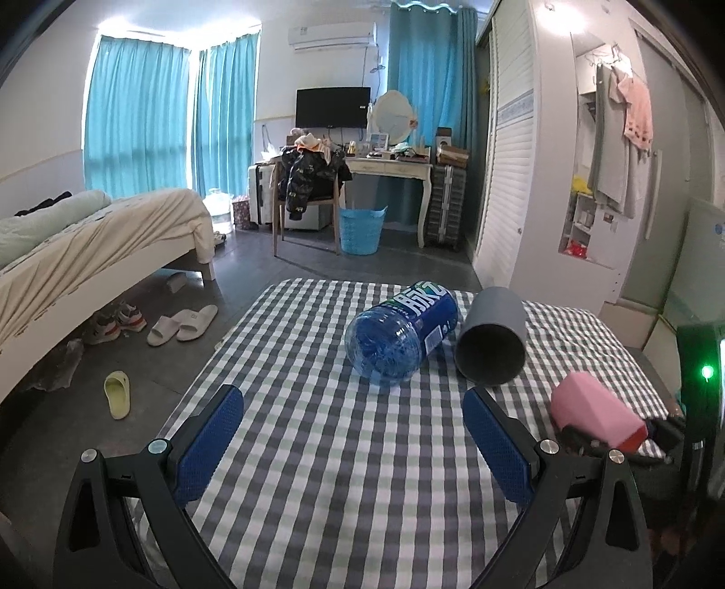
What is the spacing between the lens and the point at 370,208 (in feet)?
8.49

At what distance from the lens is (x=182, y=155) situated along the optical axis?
8.457ft

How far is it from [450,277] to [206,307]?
1492 millimetres

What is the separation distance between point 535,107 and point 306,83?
7.631 feet

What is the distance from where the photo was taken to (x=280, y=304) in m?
0.36

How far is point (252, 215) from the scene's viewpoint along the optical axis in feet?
8.38

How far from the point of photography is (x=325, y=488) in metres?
0.16

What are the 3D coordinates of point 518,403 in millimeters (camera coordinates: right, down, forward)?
(160, 88, 223)

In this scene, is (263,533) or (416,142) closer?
(263,533)

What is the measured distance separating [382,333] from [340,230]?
1868 millimetres

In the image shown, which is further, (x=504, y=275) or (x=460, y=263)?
(x=460, y=263)

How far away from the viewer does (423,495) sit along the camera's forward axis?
0.15m

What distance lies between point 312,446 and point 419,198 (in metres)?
2.49

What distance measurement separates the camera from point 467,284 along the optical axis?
5.573 ft

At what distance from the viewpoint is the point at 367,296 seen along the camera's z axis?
39.0 cm

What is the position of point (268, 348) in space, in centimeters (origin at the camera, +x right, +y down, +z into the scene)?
(-8.7, 3.9, 28.1)

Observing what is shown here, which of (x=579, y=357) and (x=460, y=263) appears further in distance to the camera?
(x=460, y=263)
